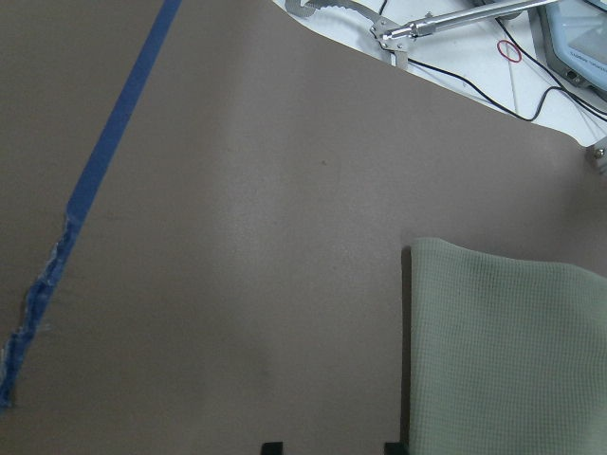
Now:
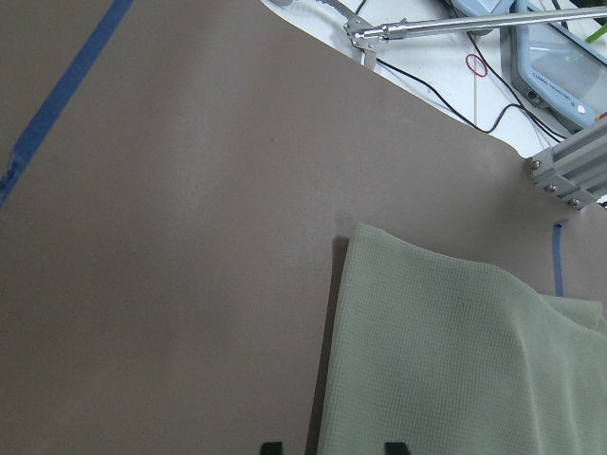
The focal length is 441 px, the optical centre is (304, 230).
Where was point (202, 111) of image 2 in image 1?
[249, 142]
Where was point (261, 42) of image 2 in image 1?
[298, 60]
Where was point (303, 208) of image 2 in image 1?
[364, 232]
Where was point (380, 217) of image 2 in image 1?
[446, 231]
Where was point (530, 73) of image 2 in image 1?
[567, 52]
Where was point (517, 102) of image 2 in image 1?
[557, 84]
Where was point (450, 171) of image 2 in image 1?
[509, 170]
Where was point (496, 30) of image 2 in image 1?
[524, 12]
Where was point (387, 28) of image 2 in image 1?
[415, 26]
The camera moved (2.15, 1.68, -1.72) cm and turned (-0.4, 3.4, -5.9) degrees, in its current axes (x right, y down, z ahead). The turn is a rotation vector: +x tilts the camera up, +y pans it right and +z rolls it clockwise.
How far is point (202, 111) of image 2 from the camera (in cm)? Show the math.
In image 1: (249, 142)
Lens distortion: small
With the camera's turn undone = (249, 142) rotated by (0.4, -3.4, 5.9) degrees = (232, 131)
Parallax in x = 232 - 202 = 30 px
Pixels from centre = 232 - 304 = -72 px
Depth = (focal length * move right - pixels from centre * move ahead) / parallax = (441 * 2.15 - (-72) * (-1.72)) / 30 = (948.15 - 123.84) / 30 = 824.31 / 30 = 27.5 cm
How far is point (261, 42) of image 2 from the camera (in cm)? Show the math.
In image 1: (298, 60)
Lens distortion: small
With the camera's turn undone = (298, 60) rotated by (0.4, -3.4, 5.9) degrees = (290, 55)
Parallax in x = 290 - 261 = 29 px
Pixels from centre = 290 - 304 = -14 px
Depth = (focal length * move right - pixels from centre * move ahead) / parallax = (441 * 2.15 - (-14) * (-1.72)) / 29 = (948.15 - 24.08) / 29 = 924.07 / 29 = 31.9 cm
